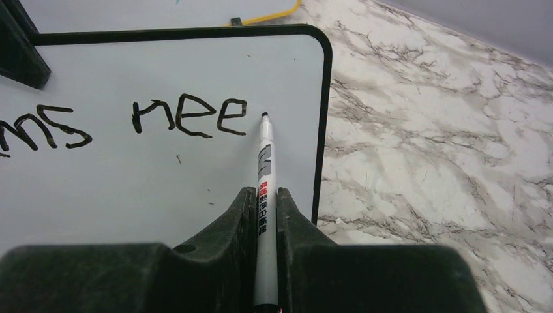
estimated depth of the point at x=193, y=145 (meters) = 0.194
the point at x=190, y=151 z distance from camera (meters) = 0.196
the point at x=190, y=151–the point at x=53, y=79 distance (meters) = 0.086
depth gap the point at x=53, y=79 vs the point at x=220, y=250 (meters) = 0.084
the point at x=218, y=134 depth from viewpoint (meters) = 0.194
